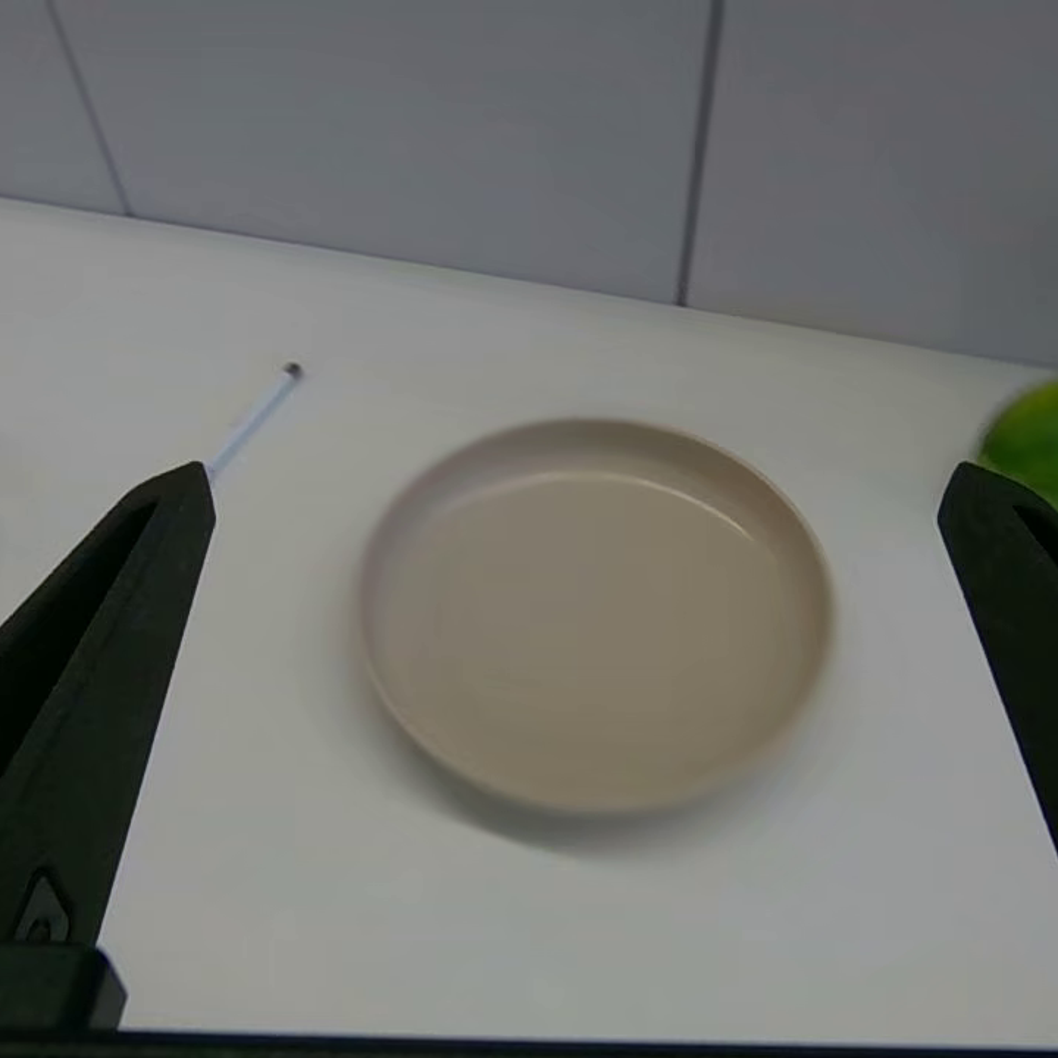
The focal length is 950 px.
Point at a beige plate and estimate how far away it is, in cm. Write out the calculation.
Pixel: (597, 582)
Endpoints: (360, 616), (829, 616)
Size in pixels = 829 - 360 = 469 px
Actual size ≈ 20.7 cm
Depth = focal length · actual size / size in pixels = 950 · 20.7 / 469 = 41.9 cm
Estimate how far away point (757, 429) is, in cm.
51.6
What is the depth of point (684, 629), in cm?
42.8
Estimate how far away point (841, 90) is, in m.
0.47
